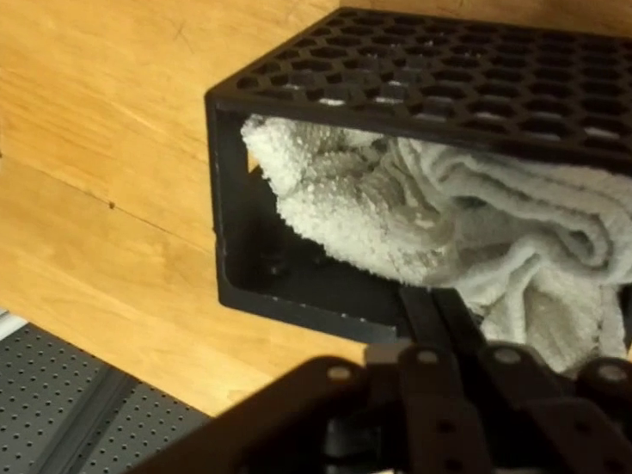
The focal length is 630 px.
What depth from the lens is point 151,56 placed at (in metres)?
0.347

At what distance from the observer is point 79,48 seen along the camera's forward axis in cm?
36.1

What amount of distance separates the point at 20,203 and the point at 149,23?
185mm

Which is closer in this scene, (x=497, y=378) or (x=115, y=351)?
(x=497, y=378)

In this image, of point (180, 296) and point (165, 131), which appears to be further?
point (180, 296)

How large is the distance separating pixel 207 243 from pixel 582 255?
276mm

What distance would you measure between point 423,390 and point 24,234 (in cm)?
42.0

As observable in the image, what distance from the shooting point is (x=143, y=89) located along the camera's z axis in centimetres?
36.0

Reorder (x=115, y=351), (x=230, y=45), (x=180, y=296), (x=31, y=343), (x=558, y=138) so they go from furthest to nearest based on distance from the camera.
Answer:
(x=31, y=343)
(x=115, y=351)
(x=180, y=296)
(x=230, y=45)
(x=558, y=138)

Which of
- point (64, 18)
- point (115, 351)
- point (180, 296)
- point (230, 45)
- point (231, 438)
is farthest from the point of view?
point (115, 351)

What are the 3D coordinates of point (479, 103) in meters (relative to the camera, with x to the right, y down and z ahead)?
(0.049, -0.040, 0.190)

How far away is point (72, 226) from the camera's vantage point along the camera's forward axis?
1.437 ft

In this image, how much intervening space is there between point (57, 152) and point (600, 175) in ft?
1.140

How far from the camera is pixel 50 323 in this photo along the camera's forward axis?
0.504 meters

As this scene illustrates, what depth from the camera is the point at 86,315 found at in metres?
0.481

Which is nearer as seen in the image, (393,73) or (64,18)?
(393,73)

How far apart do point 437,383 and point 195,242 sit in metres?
0.306

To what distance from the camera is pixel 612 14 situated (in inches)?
10.21

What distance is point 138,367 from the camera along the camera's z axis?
19.36 inches

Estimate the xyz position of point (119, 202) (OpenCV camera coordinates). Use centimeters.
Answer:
(-12.8, -2.2, 41.1)

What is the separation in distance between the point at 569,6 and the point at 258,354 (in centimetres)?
28.7

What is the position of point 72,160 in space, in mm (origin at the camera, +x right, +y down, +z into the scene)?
(-157, -49, 407)

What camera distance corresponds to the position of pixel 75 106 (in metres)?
0.383
